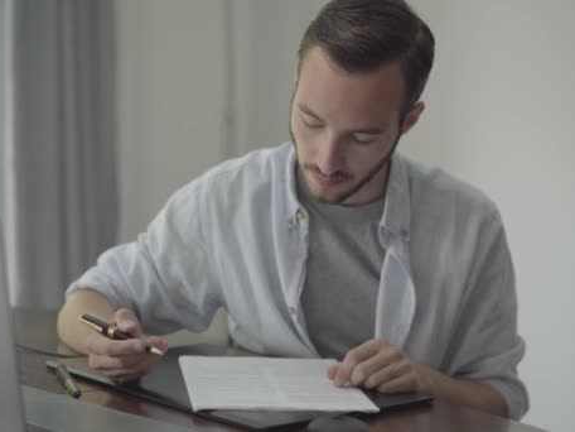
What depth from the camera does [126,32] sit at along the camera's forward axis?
3664 mm

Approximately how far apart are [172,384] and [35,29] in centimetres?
240

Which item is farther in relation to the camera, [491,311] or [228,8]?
[228,8]

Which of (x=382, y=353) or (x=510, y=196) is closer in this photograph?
(x=382, y=353)

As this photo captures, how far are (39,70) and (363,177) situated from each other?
6.81ft

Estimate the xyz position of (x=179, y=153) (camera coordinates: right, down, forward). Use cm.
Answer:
(-51, -30, 396)

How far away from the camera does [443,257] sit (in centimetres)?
155

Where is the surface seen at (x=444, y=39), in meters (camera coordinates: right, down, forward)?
(0.60, -0.67, 3.16)

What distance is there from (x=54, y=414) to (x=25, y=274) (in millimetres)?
2289

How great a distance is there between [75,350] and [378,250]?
599 mm

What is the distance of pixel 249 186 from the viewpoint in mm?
1681

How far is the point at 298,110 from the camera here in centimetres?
146

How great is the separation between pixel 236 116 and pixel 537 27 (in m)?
1.74

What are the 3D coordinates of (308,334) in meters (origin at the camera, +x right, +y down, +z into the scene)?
(0.04, 0.23, 1.60)

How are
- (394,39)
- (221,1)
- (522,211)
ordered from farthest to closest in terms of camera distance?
(221,1) > (522,211) > (394,39)

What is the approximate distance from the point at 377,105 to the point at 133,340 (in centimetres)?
58

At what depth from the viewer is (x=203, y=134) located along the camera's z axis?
4039mm

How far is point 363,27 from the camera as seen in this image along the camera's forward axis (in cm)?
144

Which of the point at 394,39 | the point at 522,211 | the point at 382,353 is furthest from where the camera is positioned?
the point at 522,211

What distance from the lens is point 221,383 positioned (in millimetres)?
1147

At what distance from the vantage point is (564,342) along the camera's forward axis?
9.15ft

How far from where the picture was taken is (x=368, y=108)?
1.41 meters

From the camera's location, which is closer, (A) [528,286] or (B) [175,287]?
(B) [175,287]
